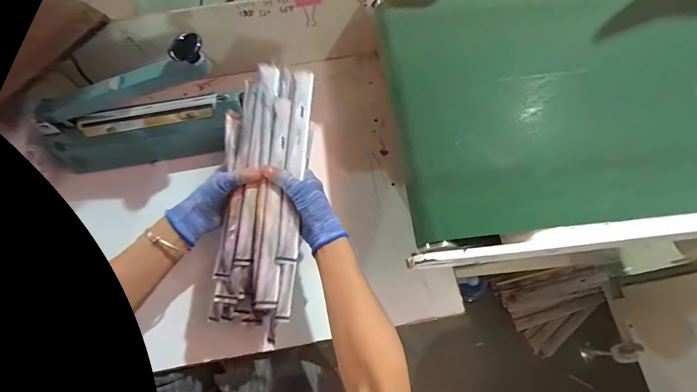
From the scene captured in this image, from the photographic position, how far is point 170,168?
638 millimetres

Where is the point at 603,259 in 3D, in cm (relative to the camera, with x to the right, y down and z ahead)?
(49.1, 12.3, 67.5)

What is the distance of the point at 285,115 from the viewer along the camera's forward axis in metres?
0.495

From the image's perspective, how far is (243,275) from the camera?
0.443 m

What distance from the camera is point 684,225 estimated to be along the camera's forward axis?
15.48 inches

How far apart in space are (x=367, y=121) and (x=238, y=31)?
27.2 cm

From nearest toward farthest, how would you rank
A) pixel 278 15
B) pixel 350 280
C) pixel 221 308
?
pixel 350 280 < pixel 221 308 < pixel 278 15

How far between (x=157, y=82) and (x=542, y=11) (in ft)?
1.871

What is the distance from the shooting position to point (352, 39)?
0.655 m

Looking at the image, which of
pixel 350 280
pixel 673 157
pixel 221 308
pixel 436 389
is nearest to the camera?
pixel 350 280

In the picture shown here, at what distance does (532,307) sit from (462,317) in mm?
192

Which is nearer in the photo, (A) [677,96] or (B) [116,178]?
(A) [677,96]

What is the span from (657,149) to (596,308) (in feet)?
2.001

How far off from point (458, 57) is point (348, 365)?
1.501 ft

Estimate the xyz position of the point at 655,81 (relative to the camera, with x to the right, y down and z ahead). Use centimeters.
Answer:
(40.6, -15.2, 46.3)

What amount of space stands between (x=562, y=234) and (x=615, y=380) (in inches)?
29.38

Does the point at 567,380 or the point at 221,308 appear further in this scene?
the point at 567,380

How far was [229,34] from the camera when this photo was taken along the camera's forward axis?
61.5 cm

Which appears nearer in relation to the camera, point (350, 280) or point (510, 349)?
point (350, 280)

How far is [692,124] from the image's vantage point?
0.466 meters

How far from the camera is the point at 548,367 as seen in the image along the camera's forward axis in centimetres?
90.4

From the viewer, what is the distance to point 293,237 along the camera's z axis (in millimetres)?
448

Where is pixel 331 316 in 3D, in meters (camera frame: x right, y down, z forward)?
(-0.019, 0.132, 0.384)
